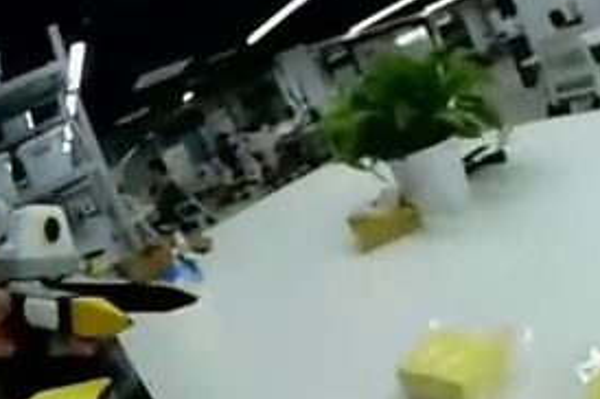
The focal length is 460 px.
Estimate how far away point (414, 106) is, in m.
0.851
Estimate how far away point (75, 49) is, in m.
3.720
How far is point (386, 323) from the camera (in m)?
0.579
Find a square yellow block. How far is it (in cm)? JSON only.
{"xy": [454, 373], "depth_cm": 36.3}
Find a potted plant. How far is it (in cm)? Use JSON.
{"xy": [410, 106], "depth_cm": 83.7}
